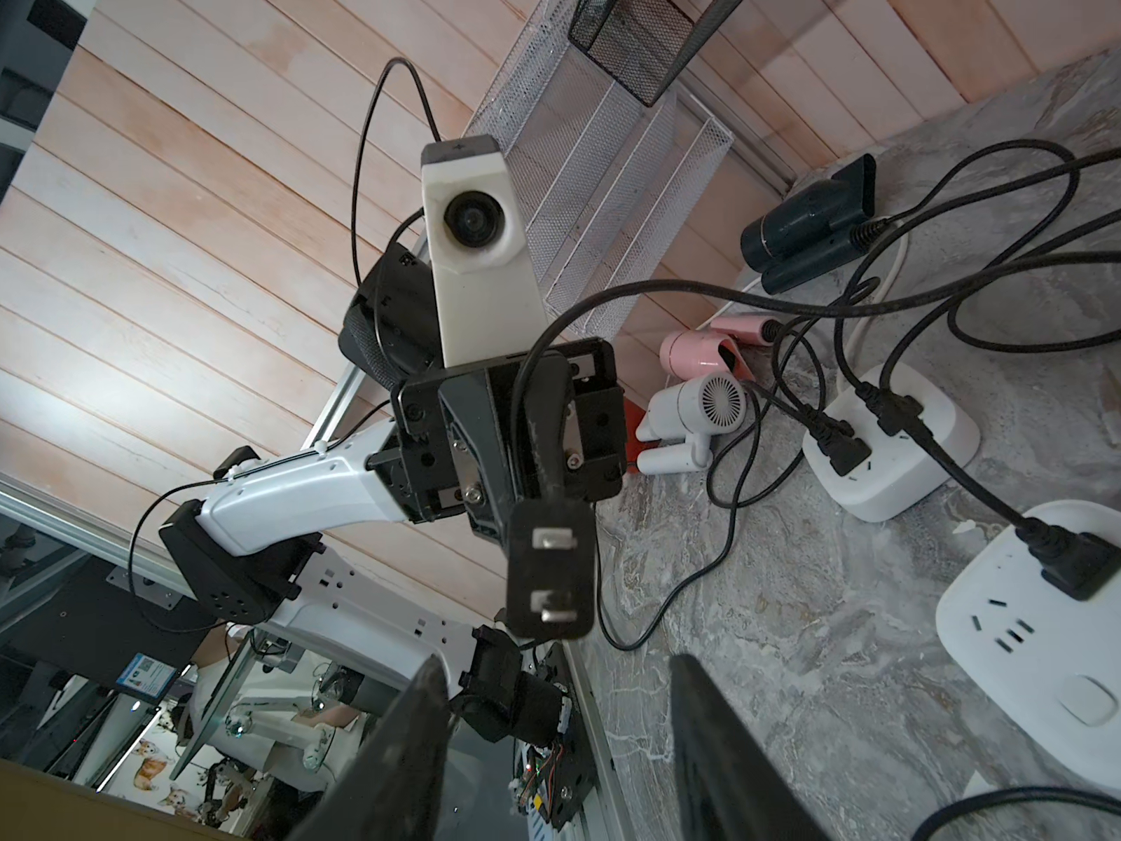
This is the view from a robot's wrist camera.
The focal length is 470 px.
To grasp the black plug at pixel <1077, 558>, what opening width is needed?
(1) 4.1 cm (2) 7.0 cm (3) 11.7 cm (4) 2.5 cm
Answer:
(4) 2.5 cm
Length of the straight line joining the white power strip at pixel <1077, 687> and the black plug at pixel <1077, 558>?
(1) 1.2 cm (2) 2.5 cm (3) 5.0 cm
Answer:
(3) 5.0 cm
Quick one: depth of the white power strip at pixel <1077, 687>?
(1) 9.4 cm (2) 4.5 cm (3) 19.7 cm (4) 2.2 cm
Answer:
(3) 19.7 cm
